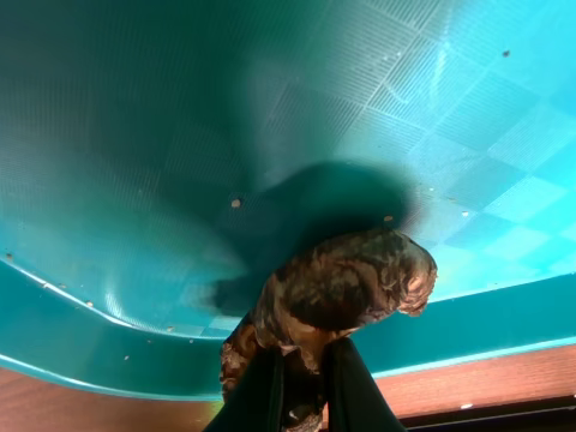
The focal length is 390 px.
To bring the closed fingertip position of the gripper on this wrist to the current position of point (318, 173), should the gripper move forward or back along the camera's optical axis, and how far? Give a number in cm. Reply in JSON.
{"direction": "back", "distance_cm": 2.2}

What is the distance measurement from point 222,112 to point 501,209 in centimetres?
6.2

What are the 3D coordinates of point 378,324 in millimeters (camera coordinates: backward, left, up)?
(-119, -28, -34)

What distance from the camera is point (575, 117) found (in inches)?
2.49

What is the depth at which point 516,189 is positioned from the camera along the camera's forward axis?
7.7 centimetres

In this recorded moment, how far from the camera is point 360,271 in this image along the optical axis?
74 millimetres

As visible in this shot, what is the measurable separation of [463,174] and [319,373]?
1.96 inches

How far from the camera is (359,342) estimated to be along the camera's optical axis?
0.394 feet

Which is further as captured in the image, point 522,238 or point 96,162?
point 522,238

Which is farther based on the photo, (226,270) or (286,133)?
(226,270)

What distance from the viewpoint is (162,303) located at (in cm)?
10.8

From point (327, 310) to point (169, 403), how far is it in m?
0.163

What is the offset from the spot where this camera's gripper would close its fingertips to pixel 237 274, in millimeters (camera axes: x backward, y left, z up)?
(-4, 16, 19)

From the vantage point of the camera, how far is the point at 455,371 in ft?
0.581

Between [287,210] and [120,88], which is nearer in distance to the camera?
[120,88]

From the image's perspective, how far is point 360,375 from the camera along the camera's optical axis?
72 mm

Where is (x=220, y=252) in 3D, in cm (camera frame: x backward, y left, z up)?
(-9.1, 1.6, -0.8)

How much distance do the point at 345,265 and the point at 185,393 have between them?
8.1cm

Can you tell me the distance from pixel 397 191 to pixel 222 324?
0.072 metres

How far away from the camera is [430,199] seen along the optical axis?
0.261 ft

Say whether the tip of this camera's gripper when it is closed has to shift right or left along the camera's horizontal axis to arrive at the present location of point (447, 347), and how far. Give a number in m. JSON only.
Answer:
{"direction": "right", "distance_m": 0.043}

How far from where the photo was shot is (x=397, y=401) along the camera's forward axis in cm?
21.6

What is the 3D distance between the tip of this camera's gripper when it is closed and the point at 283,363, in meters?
0.014

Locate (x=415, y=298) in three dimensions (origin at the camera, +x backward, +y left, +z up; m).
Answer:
(-0.082, -0.027, -0.018)

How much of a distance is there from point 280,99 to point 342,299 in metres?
0.038
